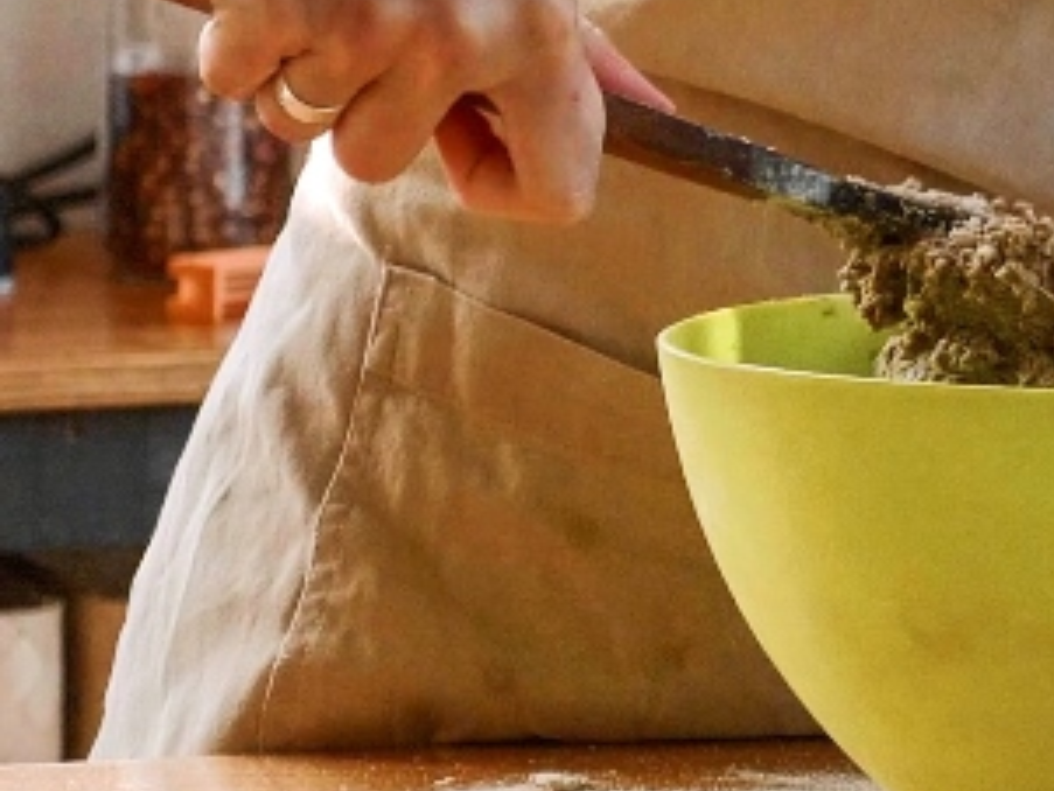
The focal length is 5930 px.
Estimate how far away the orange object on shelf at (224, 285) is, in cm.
332.3
